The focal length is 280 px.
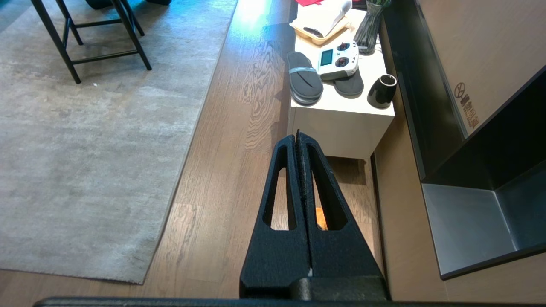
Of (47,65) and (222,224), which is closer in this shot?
(222,224)

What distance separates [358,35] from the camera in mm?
1169

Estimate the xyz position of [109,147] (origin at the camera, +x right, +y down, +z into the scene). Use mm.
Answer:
(-795, -24, 1332)

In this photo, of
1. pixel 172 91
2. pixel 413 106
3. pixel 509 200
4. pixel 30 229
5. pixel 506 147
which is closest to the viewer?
pixel 506 147

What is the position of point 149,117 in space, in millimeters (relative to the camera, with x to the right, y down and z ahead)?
(-652, -185, 1444)

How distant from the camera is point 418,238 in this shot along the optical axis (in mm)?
855

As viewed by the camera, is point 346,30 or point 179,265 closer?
point 179,265

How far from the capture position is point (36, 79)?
61.53 inches

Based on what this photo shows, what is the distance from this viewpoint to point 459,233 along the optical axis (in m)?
0.772

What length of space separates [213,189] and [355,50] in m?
0.831

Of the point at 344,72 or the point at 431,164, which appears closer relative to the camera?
the point at 431,164

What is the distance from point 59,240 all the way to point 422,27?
1608 mm

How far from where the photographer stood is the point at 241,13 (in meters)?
2.047

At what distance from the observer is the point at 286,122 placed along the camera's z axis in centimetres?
147.4

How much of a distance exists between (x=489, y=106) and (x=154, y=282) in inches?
47.22

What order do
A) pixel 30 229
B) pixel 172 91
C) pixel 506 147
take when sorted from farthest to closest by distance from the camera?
pixel 172 91
pixel 30 229
pixel 506 147

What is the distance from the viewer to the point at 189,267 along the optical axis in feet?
3.438

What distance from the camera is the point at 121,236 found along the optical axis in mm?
1094

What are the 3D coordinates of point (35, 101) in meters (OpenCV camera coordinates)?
(-1.287, -0.280, 1.474)

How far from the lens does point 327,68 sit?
104.0cm

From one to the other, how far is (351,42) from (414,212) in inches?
26.64

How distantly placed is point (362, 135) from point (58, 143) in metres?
1.439

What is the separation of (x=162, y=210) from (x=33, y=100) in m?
1.040
